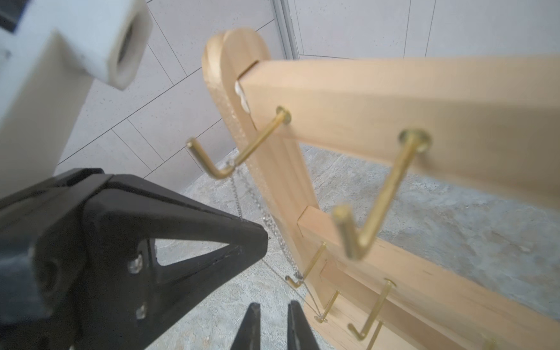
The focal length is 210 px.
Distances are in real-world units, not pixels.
The distance separating point column 169, row 150 and point column 298, row 118 is roughly 55 centimeters.
The z-distance from the camera to point column 460, row 252 is 27 centimeters.
The camera's distance to point column 169, row 150 comes out to 54 centimeters.
From the viewpoint of this photo, point column 507, row 259 is 25 centimeters away.
The distance between the lens and point column 115, row 158 is 48 centimeters.
A straight line from point column 513, row 47 to point column 460, row 252 would be 28 centimeters long.
